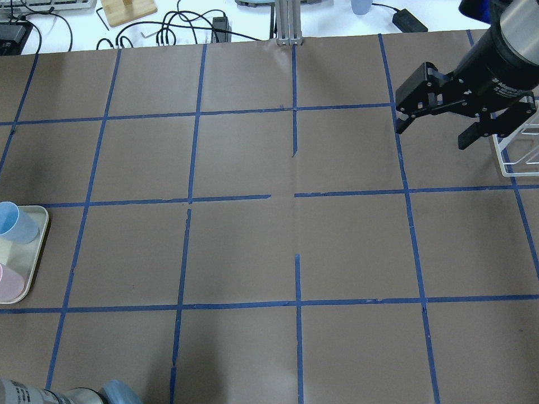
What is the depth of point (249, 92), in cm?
100.8
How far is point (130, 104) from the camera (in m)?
1.022
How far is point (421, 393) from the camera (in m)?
0.706
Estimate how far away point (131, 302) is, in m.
0.803
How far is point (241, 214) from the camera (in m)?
0.872
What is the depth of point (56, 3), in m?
1.277
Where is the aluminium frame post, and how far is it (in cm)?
(288, 17), 98.8 cm
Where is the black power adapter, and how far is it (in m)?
(403, 20), 1.162 m
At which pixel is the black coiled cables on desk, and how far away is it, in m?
(214, 20), 1.215 m
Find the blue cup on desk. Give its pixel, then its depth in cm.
(359, 7), 118.6 cm
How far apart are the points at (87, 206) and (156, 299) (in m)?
0.287
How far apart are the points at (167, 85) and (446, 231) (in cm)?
78.0
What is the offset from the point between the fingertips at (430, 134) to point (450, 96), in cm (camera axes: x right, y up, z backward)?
-1.1, 2.7, 8.8
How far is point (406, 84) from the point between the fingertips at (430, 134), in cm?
11.0
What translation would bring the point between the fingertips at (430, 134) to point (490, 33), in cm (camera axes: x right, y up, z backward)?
0.3, 7.1, 14.8
